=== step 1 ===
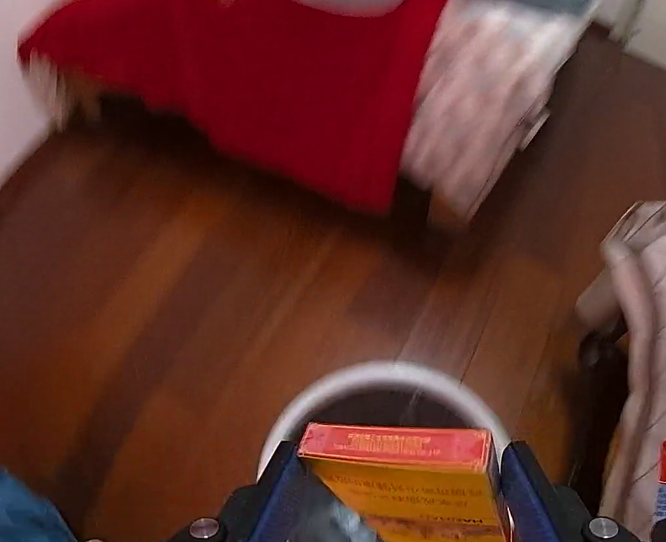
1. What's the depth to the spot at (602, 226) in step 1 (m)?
0.845 m
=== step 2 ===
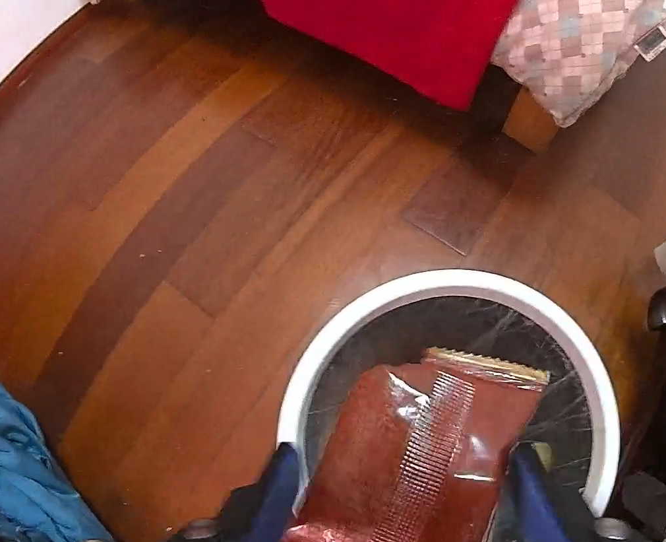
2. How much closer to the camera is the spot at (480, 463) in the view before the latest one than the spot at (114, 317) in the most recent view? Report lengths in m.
0.499 m
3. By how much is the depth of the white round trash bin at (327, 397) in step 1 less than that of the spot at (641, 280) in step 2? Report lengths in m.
0.166 m
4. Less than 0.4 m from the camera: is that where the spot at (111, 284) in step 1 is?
No
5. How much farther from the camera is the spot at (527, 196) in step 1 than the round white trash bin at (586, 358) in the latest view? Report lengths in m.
0.650 m
